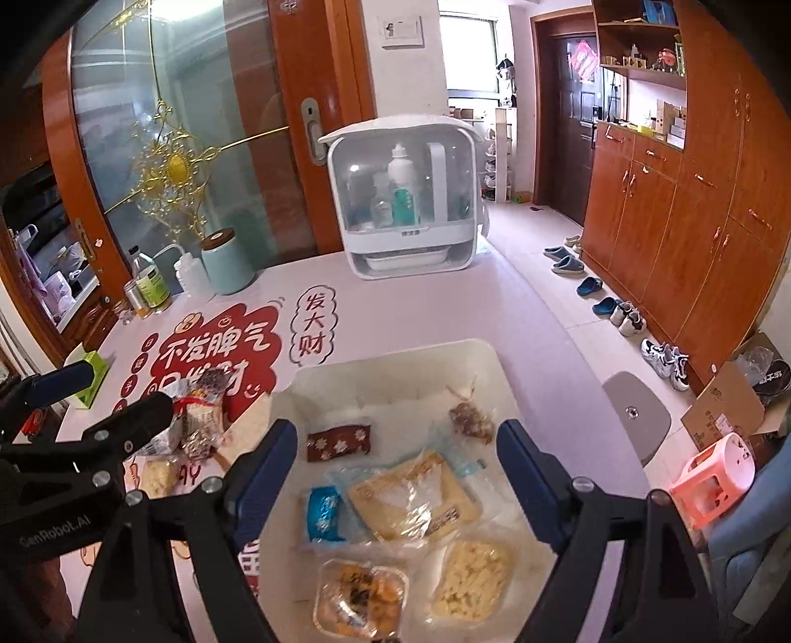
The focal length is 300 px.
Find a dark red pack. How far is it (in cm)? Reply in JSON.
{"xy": [338, 440], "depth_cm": 33.4}
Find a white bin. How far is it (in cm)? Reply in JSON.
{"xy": [395, 356], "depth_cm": 32.9}
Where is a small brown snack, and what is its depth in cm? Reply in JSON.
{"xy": [470, 421], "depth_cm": 32.4}
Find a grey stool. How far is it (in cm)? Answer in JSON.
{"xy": [637, 421], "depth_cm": 60.3}
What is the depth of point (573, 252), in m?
1.921
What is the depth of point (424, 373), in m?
0.350
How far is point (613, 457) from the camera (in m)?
0.280
